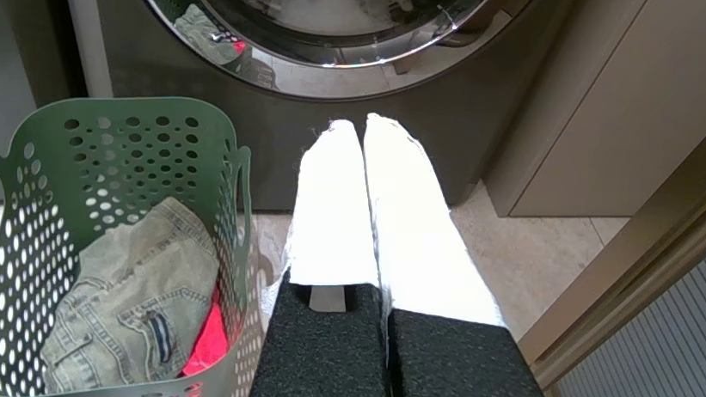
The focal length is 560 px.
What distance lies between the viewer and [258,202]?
3.397ft

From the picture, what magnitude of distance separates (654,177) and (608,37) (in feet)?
1.377

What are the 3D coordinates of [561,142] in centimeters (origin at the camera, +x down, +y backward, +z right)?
(-10.2, -100.9, 37.1)

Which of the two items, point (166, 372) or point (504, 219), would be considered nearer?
point (166, 372)

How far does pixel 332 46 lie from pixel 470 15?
0.198 metres

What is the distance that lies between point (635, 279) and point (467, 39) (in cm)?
40.3

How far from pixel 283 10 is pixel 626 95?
1.934 feet

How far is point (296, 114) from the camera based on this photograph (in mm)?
871

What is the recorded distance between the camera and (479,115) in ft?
3.124

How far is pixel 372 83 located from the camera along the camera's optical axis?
0.828 meters

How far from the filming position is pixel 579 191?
1.143 metres

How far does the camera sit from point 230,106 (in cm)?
83.9

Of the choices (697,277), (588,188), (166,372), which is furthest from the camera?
(588,188)

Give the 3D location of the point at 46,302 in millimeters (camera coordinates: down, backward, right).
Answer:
(141, -738, -417)

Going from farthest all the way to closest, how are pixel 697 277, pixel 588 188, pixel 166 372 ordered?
pixel 588 188, pixel 166 372, pixel 697 277

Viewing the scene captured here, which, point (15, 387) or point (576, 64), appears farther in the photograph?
point (576, 64)

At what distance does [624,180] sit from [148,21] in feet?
3.069

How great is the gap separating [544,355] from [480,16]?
0.508m

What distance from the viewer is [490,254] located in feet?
3.695

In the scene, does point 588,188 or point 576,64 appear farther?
point 588,188

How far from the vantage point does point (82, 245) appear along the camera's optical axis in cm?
87.1

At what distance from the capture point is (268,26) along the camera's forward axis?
745mm

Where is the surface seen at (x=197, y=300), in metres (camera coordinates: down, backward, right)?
(0.142, -0.779, -0.219)
